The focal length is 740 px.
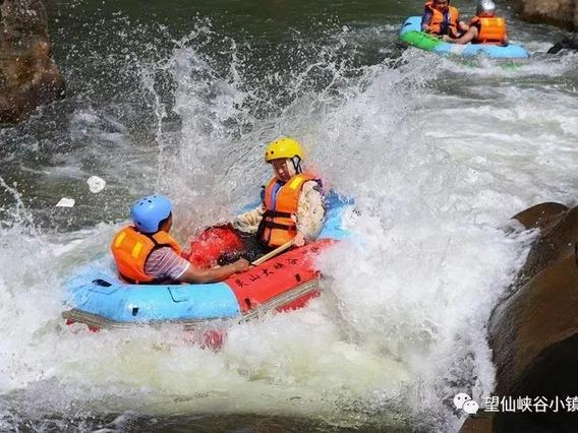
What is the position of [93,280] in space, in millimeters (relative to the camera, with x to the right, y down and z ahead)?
(-1625, 528, 6122)

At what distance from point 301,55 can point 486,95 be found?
3828 millimetres

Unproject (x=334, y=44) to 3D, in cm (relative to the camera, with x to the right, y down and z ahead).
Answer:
(93, -355, 1528)

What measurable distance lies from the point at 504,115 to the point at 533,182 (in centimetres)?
254

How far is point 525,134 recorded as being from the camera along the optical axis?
10785 mm

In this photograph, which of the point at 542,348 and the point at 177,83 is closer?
the point at 542,348

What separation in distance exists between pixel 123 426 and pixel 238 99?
7.62 metres

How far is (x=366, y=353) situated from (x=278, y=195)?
1.69 meters

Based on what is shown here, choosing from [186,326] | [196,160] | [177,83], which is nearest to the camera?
[186,326]

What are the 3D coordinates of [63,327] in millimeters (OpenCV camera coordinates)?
(-1809, 894, 5920)

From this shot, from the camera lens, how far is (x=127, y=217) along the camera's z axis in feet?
28.8

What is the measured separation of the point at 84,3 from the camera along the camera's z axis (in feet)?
60.3

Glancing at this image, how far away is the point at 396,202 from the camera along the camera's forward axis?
23.7 feet

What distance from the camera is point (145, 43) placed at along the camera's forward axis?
15336 mm

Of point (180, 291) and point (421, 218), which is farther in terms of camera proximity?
point (421, 218)

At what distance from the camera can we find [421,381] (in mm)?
5431

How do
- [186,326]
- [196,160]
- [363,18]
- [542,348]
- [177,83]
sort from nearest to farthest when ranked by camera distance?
1. [542,348]
2. [186,326]
3. [196,160]
4. [177,83]
5. [363,18]

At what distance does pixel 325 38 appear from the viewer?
15741 millimetres

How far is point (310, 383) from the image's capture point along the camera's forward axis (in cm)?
553

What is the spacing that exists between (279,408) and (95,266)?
2.20 meters

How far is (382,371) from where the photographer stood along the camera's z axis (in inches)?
222

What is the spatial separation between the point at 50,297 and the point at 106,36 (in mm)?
10737

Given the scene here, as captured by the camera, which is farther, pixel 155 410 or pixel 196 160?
pixel 196 160
